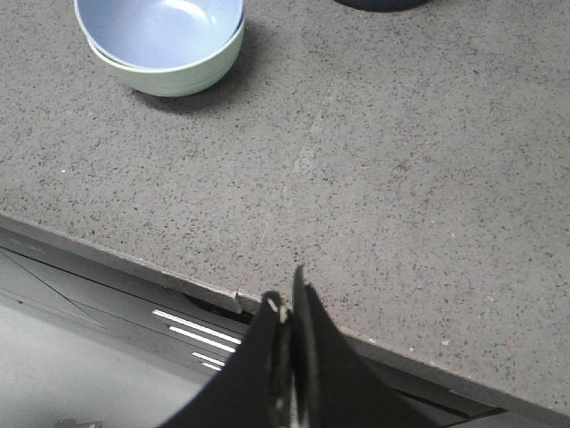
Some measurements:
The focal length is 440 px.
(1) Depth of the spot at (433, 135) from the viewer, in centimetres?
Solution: 37.1 centimetres.
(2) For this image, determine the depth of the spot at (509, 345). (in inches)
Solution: 11.1 inches.
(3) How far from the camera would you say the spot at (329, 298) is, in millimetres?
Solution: 301 millimetres.
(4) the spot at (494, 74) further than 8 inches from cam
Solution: Yes.
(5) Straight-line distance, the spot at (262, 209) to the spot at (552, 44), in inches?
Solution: 13.0 inches.
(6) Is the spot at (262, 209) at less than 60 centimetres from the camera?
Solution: Yes.
